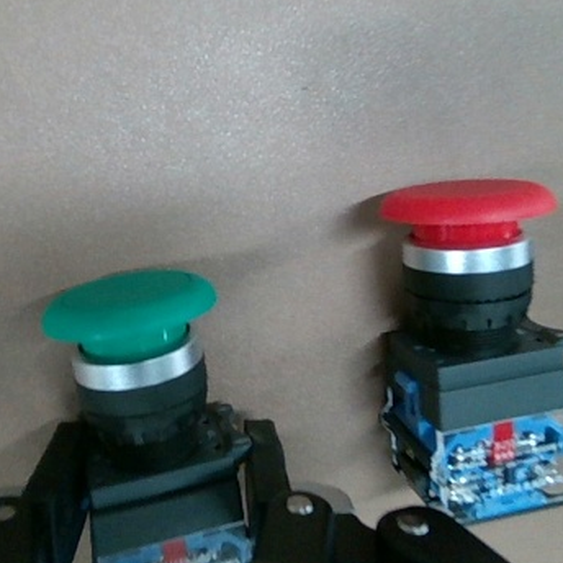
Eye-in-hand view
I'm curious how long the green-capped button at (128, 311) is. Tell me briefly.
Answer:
It's about 36 mm long.
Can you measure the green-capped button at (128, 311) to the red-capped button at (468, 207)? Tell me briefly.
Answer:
I'd say 76 mm.
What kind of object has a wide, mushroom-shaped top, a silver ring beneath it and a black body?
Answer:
A push button switch
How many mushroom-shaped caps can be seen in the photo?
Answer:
There are two mushroom-shaped caps.
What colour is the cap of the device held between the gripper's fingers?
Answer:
The cap is green.
